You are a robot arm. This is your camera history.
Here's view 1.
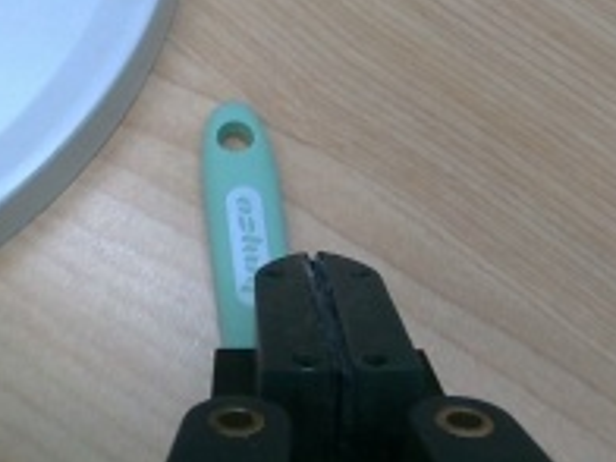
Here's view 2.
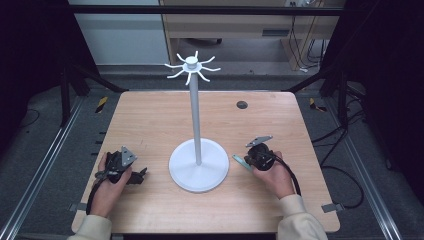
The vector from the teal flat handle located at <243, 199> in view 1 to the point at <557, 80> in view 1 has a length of 3.1 in.
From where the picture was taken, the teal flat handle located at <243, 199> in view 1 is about 5.3 in away.
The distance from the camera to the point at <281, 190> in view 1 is 5.6 in.
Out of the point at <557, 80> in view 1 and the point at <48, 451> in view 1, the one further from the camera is the point at <557, 80> in view 1.
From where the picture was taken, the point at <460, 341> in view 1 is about 5.3 in away.
